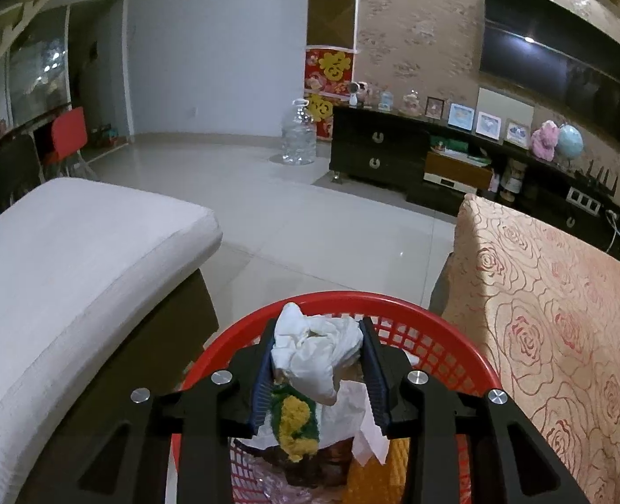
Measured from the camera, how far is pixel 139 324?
334mm

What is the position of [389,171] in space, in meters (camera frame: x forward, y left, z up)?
(1.324, -0.405, 0.418)

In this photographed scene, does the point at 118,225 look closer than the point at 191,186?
Yes

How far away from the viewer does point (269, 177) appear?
156.4 centimetres

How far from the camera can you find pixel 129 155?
2.214 meters

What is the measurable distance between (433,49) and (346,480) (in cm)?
185.7

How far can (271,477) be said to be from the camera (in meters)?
0.169

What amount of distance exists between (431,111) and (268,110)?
1261 millimetres

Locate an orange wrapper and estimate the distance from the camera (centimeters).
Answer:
[375, 479], 14.2 centimeters

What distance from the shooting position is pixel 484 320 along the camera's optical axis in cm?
27.1

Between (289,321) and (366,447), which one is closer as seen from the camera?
(289,321)

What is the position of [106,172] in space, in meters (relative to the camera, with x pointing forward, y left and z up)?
(1.892, 1.843, 0.728)

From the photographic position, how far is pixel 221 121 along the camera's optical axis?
2.120 meters

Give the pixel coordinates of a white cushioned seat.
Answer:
(61, 276)

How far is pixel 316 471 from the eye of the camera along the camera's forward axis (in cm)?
15.0

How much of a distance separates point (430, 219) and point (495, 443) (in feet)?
4.355

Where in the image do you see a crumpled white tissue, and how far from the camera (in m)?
(313, 355), 0.097 m

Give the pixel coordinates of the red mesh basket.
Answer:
(432,342)

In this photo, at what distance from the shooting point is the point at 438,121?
1.115m

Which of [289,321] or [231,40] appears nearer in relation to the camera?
[289,321]

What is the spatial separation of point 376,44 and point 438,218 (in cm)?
114.7
